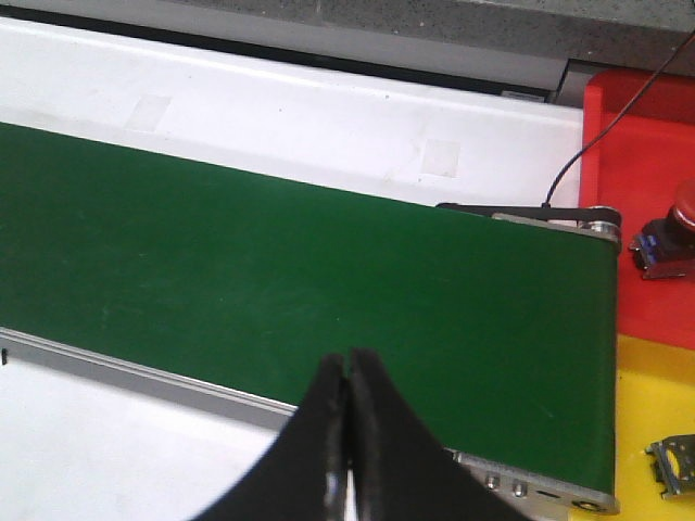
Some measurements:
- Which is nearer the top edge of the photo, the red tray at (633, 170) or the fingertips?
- The red tray at (633, 170)
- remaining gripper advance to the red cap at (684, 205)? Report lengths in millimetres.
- Roughly 229 millimetres
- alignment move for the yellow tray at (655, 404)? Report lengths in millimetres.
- Right by 195 millimetres, down by 145 millimetres
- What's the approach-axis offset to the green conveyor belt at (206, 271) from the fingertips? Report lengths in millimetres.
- Roughly 207 millimetres
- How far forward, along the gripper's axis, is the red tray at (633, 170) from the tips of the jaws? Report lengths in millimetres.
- Roughly 346 millimetres
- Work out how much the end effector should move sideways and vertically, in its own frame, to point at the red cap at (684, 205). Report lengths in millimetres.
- Right by 209 millimetres, down by 23 millimetres
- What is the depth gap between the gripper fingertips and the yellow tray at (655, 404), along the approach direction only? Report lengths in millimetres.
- Roughly 193 millimetres
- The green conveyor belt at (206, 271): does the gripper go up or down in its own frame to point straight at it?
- Down
